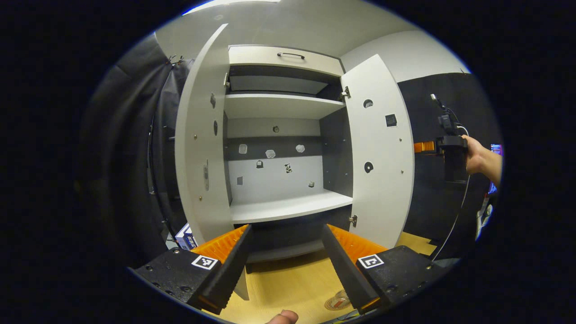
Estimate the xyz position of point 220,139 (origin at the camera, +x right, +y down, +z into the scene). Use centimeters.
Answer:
(-17.5, -7.3, 34.3)

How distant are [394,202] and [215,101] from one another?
55.3 cm

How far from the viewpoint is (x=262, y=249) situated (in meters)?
0.47

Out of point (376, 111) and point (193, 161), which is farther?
point (376, 111)

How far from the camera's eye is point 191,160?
0.15 m

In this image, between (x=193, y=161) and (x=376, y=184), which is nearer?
(x=193, y=161)

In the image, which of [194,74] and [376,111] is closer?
[194,74]

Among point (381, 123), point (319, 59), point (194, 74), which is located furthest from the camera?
point (319, 59)

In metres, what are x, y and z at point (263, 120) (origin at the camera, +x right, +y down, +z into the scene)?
(-0.117, -0.238, 0.663)

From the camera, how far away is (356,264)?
0.208 ft

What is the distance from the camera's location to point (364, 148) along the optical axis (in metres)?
0.44

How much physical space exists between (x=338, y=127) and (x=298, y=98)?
23.3cm

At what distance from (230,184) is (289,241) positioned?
15.15 inches

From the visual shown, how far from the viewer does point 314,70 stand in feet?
1.47

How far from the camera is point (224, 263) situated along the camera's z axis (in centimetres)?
6.9

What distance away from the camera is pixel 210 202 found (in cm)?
21.4

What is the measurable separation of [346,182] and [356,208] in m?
0.13

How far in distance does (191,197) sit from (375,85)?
55.5cm

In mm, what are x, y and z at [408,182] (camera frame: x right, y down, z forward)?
(320, 55, 276)

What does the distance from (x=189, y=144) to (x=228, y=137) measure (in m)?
0.51

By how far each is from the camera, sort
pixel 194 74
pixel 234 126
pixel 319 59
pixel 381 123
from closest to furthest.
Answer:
pixel 194 74
pixel 381 123
pixel 319 59
pixel 234 126

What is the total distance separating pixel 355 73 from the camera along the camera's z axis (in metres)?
0.40

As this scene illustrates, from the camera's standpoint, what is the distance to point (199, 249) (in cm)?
8.0
